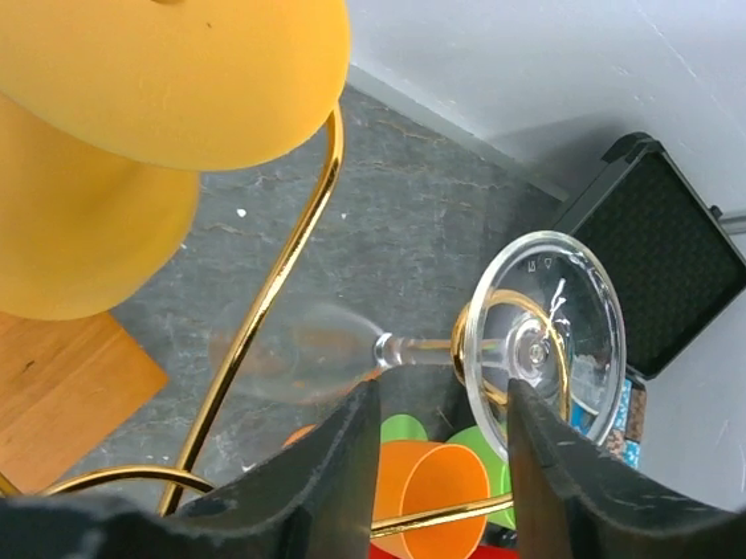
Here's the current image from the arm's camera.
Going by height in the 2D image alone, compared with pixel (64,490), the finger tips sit higher.
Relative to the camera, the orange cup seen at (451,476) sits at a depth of 415 mm.
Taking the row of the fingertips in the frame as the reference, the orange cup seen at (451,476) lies below it.
